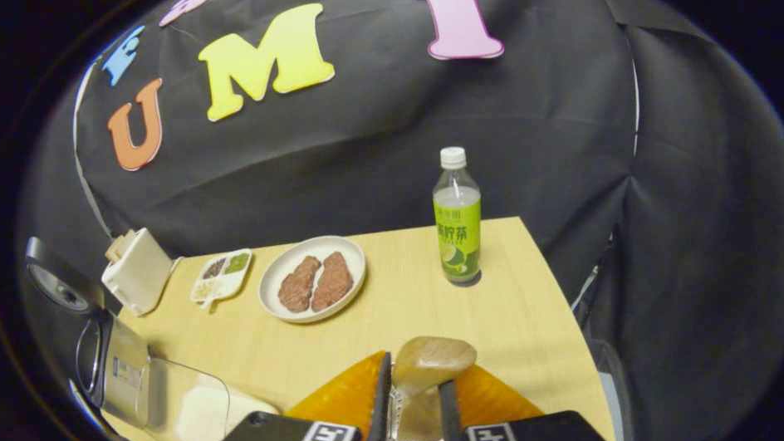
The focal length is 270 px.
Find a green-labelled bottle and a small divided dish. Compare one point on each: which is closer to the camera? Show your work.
Green-labelled bottle: pixel (458, 224), depth ≈ 32.6 cm
Small divided dish: pixel (221, 276), depth ≈ 49.7 cm
Comparison: 32.6 < 49.7
Closer to the camera: green-labelled bottle
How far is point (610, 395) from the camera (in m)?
0.627
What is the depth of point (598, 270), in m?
0.768
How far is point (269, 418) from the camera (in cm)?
6.3
